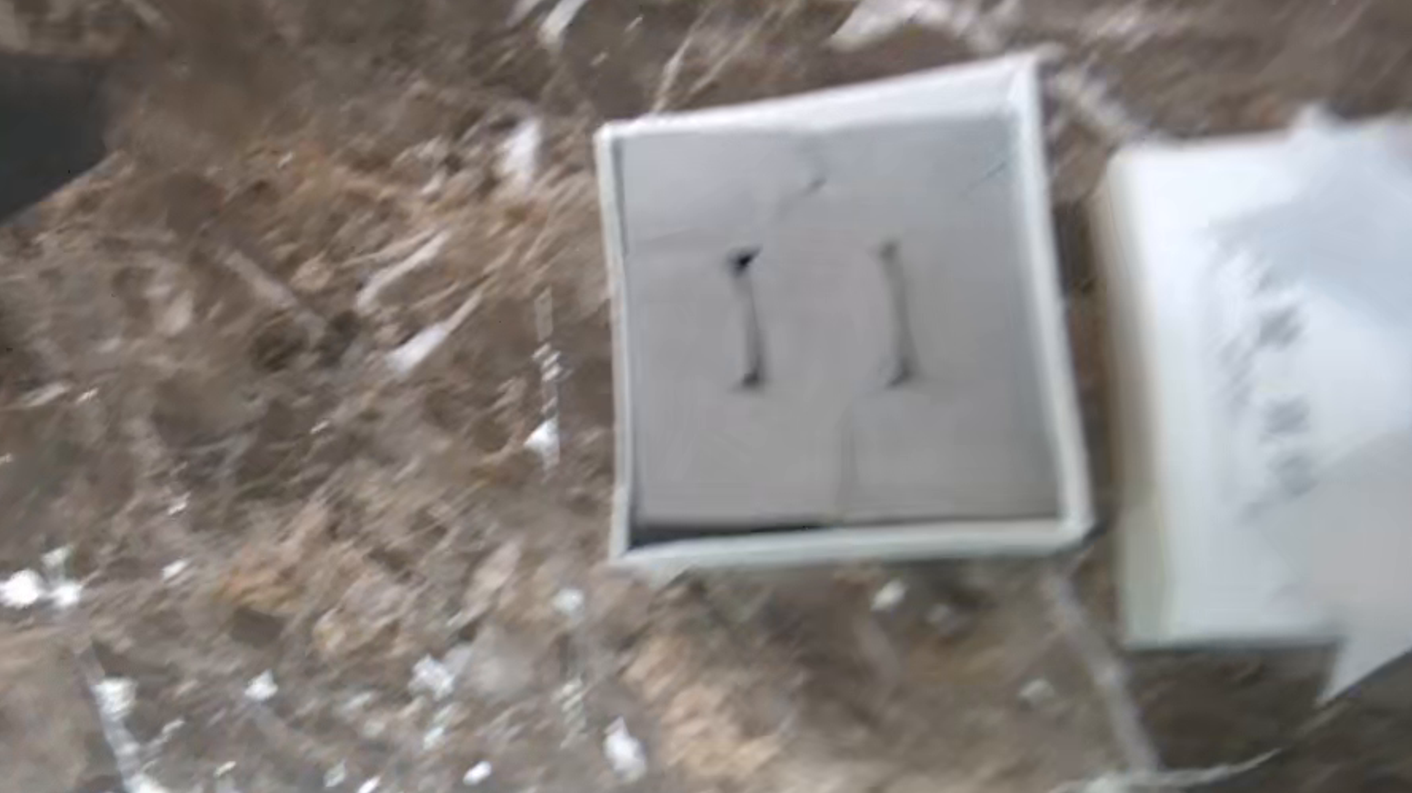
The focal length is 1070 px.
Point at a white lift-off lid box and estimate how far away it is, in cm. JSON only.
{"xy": [837, 293], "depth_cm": 17.3}
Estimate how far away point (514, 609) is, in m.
0.214
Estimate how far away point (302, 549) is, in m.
0.229
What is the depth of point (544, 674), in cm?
21.1
